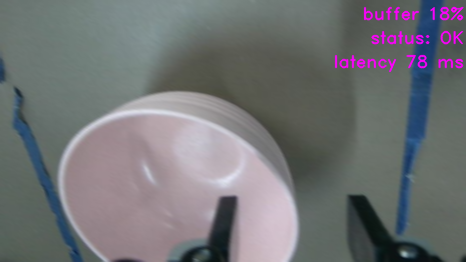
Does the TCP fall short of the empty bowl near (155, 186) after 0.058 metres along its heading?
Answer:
yes
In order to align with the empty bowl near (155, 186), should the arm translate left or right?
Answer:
left
